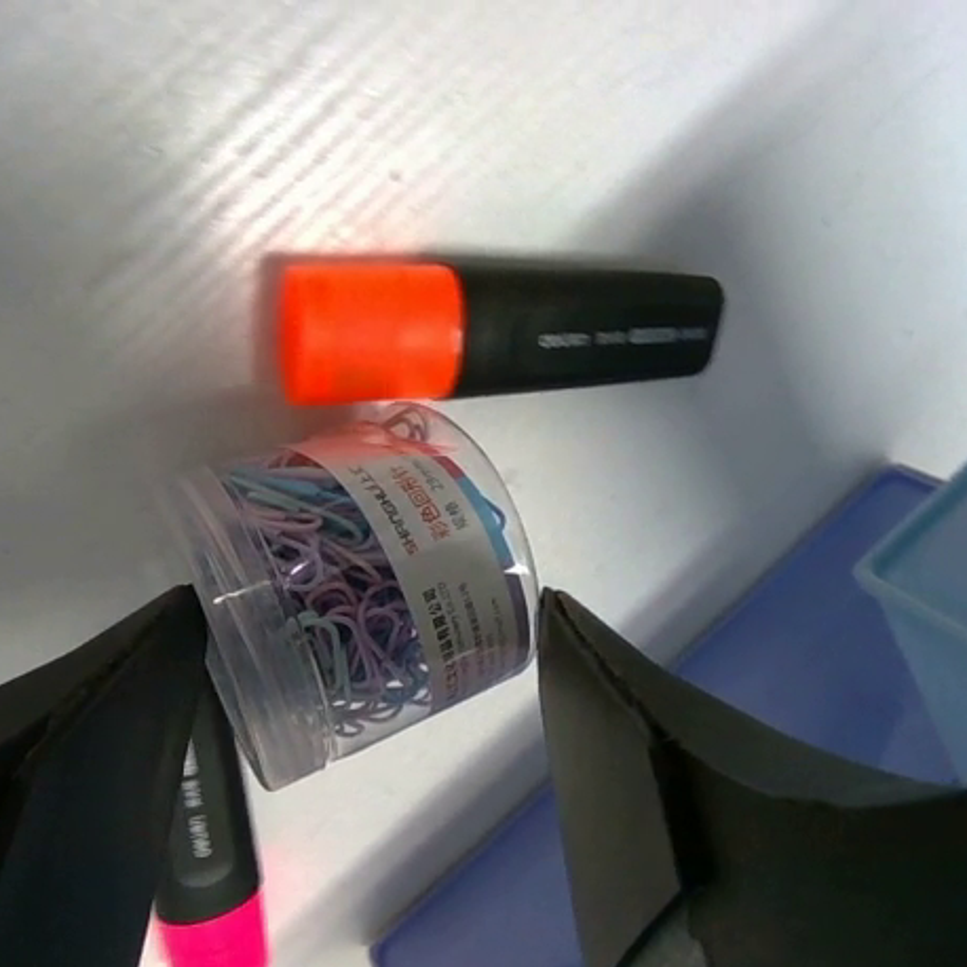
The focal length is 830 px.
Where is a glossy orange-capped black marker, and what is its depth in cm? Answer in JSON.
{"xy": [372, 328], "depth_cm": 15.4}
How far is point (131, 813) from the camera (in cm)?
11.0
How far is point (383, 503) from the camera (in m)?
0.134
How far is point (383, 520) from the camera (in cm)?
13.2
